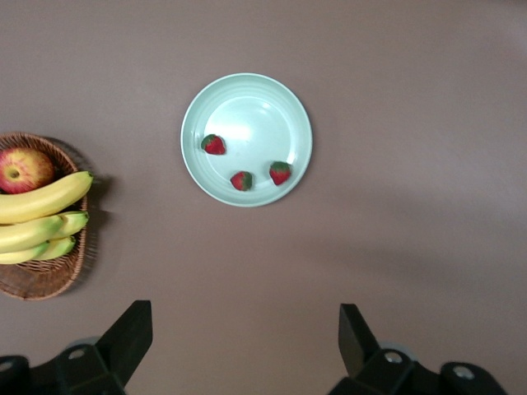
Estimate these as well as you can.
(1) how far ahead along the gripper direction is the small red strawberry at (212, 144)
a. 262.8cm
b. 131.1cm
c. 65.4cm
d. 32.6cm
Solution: d.
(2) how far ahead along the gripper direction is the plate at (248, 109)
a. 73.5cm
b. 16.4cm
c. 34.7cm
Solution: c.
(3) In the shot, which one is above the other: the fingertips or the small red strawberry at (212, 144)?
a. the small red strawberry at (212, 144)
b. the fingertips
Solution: a.
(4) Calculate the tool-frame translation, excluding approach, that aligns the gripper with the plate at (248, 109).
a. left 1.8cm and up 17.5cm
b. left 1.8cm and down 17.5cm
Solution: a.
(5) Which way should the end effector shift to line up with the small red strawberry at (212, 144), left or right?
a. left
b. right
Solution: a.
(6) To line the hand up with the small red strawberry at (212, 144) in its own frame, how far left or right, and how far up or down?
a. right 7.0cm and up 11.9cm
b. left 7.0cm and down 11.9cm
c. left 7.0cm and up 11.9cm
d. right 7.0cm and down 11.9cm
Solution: c.
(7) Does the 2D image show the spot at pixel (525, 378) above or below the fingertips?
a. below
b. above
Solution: a.
